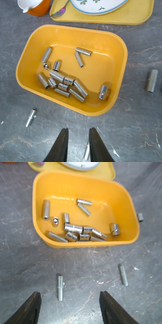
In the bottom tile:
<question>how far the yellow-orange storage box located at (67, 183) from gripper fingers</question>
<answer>23.3 centimeters.</answer>
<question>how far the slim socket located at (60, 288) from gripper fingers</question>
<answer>10.6 centimeters.</answer>
